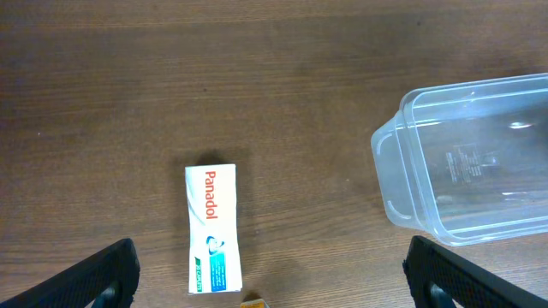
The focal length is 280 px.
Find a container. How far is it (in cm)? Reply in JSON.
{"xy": [459, 146], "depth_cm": 33.7}
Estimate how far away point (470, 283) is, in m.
0.066
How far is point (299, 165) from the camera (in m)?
0.320
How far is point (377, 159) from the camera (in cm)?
32.1
